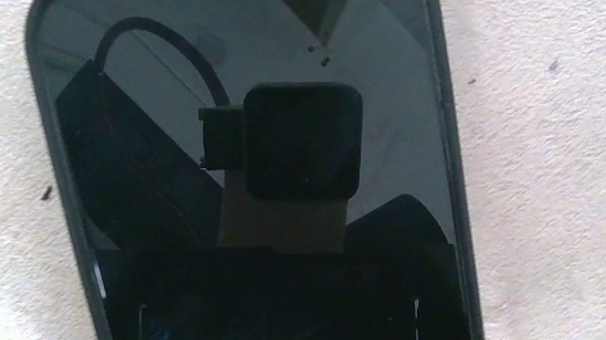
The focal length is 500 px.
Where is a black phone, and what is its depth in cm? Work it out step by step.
Pixel: (244, 86)
Edge pixels: (80, 271), (468, 219)
Size in pixels = √((468 − 80)² + (271 − 219)²) = 391 px
True size ≈ 7.9 cm
Distance = focal length × true size ÷ size in pixels = 500 × 7.9 ÷ 391 = 10.1 cm
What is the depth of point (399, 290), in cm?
10.0
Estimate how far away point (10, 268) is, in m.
0.106
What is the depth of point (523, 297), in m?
0.107
